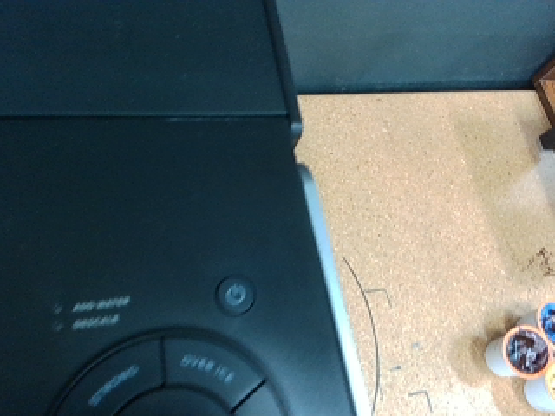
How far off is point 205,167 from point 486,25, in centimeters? 55.0
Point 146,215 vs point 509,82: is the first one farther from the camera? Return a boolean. False
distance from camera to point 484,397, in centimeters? 51.2
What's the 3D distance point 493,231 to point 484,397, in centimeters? 18.3
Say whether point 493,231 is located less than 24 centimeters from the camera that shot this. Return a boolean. False
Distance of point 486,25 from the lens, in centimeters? 62.2
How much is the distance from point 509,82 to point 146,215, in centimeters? 68.6
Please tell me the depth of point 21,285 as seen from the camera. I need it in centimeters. 14.8
